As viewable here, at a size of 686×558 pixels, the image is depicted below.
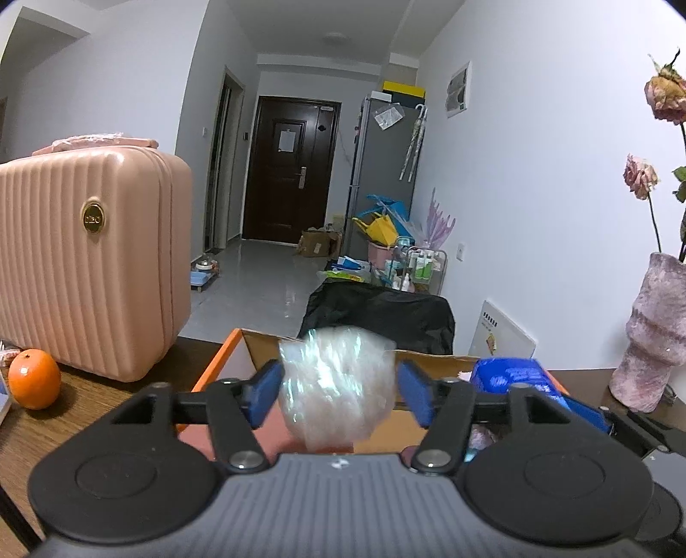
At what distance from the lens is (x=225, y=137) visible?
332.2cm

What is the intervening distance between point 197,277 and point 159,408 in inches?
106.97

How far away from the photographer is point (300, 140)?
4185 millimetres

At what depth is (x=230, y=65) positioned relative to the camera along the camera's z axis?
2.68 metres

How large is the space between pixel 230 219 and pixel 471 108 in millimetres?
3196

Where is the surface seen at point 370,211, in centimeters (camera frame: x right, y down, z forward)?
(23.3, -60.1, 249.7)

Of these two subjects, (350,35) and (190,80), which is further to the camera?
(350,35)

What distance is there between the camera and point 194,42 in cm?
179.6

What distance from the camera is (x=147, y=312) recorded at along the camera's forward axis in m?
0.26

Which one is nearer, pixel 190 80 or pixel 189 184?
pixel 189 184

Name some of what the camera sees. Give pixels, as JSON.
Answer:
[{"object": "blurred clear bag", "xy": [337, 386]}]

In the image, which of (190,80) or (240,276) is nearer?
(190,80)

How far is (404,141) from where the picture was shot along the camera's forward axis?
2600 mm

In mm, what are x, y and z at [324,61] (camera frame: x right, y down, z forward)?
(-222, -3033, 3536)

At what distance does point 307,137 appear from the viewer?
13.708 ft

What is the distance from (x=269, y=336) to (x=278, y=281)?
2.77 metres

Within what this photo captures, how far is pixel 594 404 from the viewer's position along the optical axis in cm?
34.2

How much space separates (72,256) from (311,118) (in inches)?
178.36
